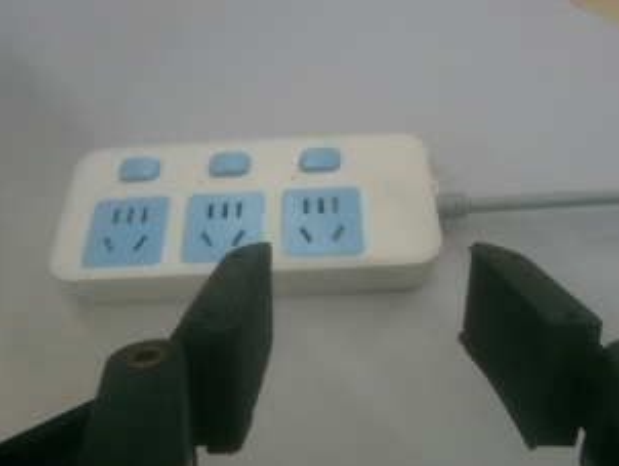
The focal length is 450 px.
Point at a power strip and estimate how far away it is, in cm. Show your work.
Position in the image: (326, 198)
Edges: (60, 226), (435, 209)
Span in pixels = √((435 - 60)² + (226 - 209)²) = 375 px
Physical span ≈ 16.4 cm
Distance = focal length · physical span / span in pixels = 450 · 16.4 / 375 = 19.7 cm
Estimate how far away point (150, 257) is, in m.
0.186
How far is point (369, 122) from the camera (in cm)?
25.6
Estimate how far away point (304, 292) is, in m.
0.203
